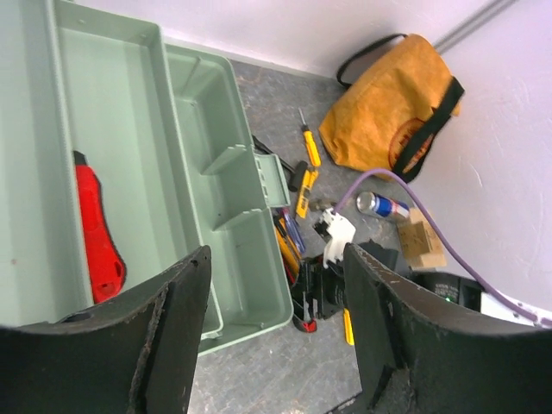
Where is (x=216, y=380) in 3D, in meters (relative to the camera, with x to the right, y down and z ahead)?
(-0.093, 0.250, 0.485)

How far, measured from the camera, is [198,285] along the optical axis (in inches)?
4.96

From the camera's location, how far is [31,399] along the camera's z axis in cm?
4.7

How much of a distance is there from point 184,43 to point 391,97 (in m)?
0.437

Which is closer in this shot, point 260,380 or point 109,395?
point 109,395

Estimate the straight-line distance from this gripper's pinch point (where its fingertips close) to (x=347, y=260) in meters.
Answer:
0.031

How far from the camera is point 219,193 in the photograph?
58.3 centimetres

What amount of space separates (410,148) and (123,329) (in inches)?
29.04

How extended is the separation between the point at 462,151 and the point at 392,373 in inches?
36.54

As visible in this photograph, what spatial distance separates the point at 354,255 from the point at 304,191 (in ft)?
1.886

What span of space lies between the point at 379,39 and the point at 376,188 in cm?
36.6

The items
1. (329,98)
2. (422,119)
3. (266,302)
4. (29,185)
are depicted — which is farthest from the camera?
(329,98)

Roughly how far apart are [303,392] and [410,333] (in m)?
0.560

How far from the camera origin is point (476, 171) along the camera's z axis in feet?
2.793

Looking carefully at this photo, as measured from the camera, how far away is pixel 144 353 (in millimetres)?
77

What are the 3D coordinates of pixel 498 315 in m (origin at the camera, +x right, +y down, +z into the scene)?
(0.252, 0.124, 0.387)

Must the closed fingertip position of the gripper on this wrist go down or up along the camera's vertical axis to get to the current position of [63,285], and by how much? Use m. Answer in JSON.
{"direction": "down", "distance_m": 0.039}

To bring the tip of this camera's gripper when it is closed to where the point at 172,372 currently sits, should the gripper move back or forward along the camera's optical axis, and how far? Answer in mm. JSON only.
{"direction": "back", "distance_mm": 53}

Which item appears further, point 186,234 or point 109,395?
point 186,234

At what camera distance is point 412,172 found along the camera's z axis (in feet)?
2.647

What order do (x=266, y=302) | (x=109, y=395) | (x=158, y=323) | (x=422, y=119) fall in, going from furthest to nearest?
(x=422, y=119), (x=266, y=302), (x=158, y=323), (x=109, y=395)

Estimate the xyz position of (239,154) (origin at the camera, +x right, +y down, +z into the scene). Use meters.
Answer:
(-0.066, -0.083, 0.531)

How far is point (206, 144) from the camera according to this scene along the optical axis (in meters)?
0.600

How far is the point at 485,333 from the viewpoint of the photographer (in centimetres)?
4.7

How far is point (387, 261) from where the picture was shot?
389 millimetres

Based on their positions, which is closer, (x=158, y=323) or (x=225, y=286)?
(x=158, y=323)

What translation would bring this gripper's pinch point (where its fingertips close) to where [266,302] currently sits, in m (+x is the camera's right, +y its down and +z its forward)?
(-0.020, 0.121, 0.354)
